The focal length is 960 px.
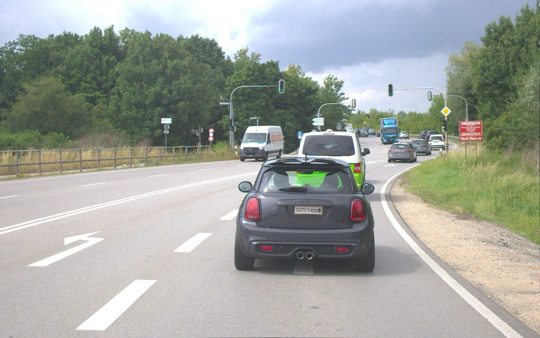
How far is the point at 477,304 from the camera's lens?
9.71 m

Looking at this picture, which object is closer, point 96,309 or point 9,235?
point 96,309

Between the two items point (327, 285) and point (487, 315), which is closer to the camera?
point (487, 315)

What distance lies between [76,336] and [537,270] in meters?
7.51

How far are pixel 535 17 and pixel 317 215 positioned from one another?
62223 millimetres

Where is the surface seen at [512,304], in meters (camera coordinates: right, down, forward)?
(2.61, 1.47, 10.28)

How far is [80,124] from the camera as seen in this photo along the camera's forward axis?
7162 cm

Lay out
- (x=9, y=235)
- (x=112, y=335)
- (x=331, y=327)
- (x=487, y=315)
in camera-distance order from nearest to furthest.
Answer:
(x=112, y=335), (x=331, y=327), (x=487, y=315), (x=9, y=235)

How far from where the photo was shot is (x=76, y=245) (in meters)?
14.7

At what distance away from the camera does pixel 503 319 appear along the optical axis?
8.84 m

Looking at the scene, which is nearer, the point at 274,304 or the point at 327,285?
the point at 274,304

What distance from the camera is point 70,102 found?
71.8 m

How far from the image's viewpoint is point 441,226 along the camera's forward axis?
19684 millimetres

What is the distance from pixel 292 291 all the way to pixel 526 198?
15.4m

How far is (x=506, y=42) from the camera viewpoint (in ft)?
227

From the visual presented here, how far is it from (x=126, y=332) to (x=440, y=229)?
39.2 ft

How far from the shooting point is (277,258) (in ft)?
37.0

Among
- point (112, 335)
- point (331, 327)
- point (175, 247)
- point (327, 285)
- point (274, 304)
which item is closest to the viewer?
point (112, 335)

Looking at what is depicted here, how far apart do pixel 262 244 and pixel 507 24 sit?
61873 mm

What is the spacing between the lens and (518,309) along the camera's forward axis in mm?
9978

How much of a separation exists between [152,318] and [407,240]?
8.09 metres

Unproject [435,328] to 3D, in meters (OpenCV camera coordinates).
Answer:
(1.47, 1.41, 8.46)

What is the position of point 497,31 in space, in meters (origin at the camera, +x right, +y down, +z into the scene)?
(16.53, -9.62, 69.55)
